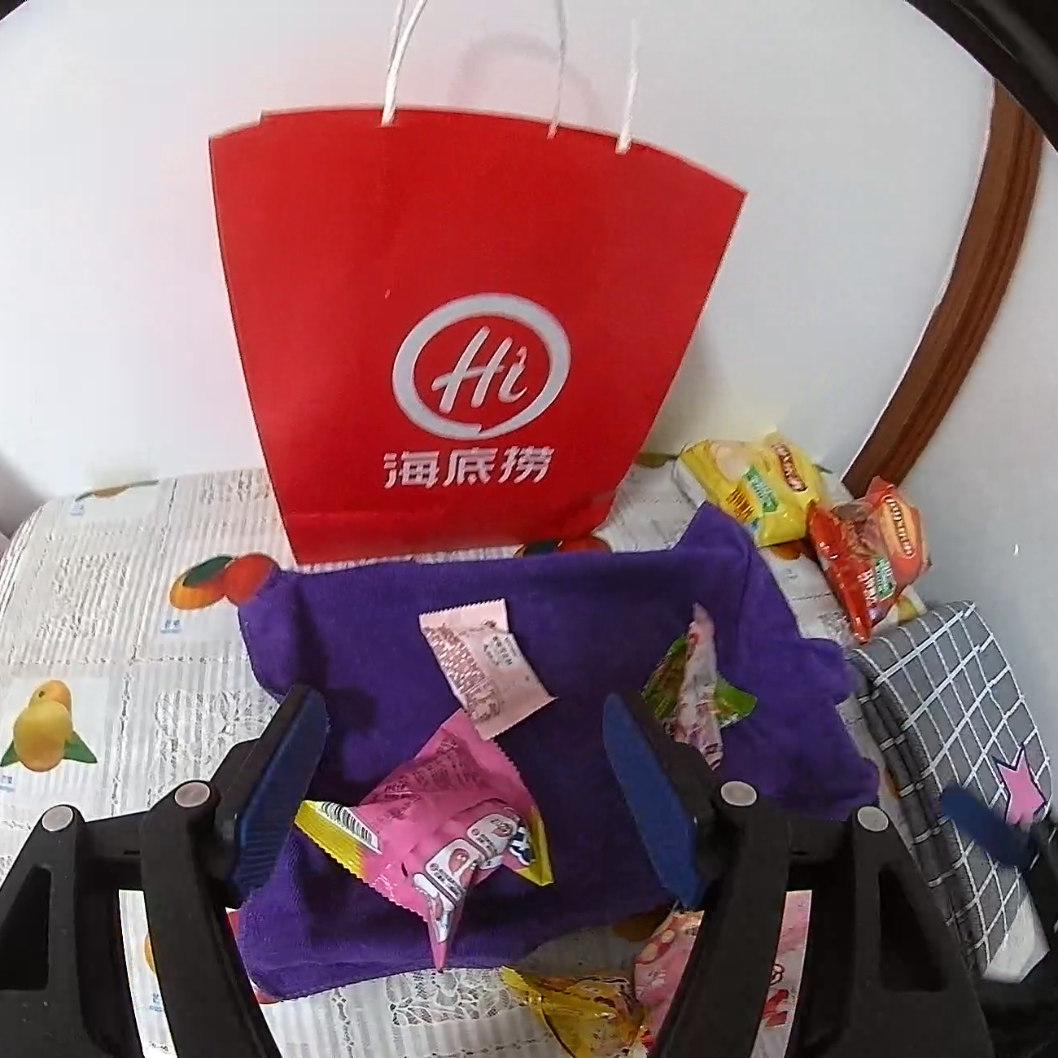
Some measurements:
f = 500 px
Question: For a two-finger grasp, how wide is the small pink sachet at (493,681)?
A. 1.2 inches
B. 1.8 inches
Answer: B. 1.8 inches

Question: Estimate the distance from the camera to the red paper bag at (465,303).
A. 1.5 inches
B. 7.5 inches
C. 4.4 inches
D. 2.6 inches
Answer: B. 7.5 inches

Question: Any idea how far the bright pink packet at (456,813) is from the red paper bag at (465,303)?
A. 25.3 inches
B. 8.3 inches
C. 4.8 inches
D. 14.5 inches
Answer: B. 8.3 inches

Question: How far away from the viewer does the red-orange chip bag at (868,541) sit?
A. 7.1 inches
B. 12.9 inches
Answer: B. 12.9 inches

